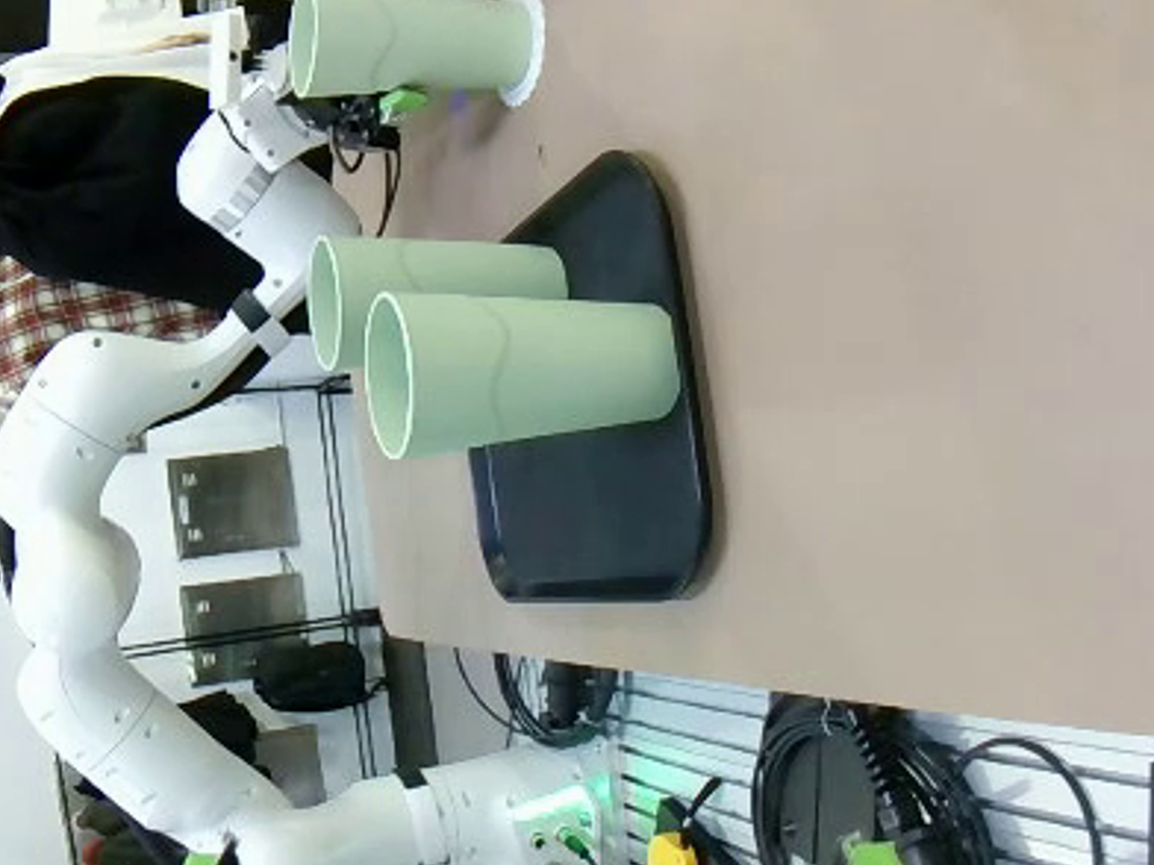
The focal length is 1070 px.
Input: What's the real length of the cup at [463, 375], longest dimension in mm?
Output: 171
Input: I'd like to know the width of the cup at [463, 375]. Measure in mm.
Output: 70
